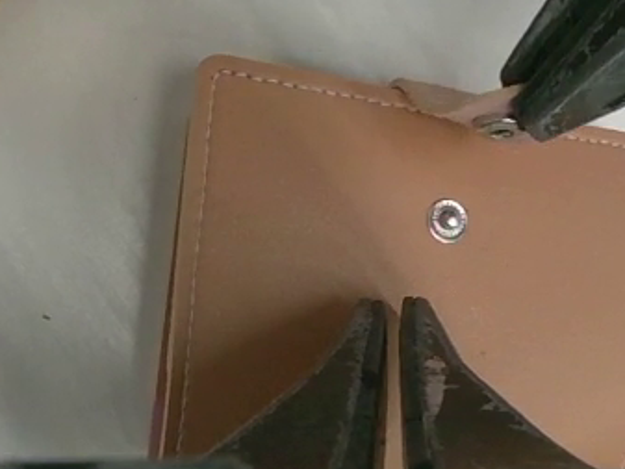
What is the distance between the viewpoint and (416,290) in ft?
0.527

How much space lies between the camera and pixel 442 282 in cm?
16.2

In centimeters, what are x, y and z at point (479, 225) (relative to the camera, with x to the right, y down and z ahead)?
(3.5, -0.2, 16.6)

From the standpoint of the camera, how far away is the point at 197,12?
0.165 meters

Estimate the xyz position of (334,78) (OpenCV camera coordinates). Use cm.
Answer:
(0.5, -3.1, 15.8)

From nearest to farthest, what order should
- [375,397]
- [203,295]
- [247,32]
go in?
1. [375,397]
2. [203,295]
3. [247,32]

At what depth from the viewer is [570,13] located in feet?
0.380

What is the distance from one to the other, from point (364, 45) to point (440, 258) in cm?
5.1

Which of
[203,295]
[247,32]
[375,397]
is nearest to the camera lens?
[375,397]

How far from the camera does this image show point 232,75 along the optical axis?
152mm

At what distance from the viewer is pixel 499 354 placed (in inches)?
6.50

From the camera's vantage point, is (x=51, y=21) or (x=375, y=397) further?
(x=51, y=21)

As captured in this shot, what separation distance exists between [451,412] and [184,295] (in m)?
0.068

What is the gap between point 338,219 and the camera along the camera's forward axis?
6.15 inches

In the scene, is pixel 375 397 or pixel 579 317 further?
pixel 579 317

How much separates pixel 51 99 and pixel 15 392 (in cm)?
5.3

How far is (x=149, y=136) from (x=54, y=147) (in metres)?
0.017

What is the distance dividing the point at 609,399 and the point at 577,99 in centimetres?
8.0

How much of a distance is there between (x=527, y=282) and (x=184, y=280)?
0.235 feet

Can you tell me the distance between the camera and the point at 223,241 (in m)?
0.149

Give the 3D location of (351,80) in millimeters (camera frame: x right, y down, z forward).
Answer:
(8, -31, 160)

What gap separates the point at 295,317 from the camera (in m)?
0.152

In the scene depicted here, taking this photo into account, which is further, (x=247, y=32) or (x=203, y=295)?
(x=247, y=32)
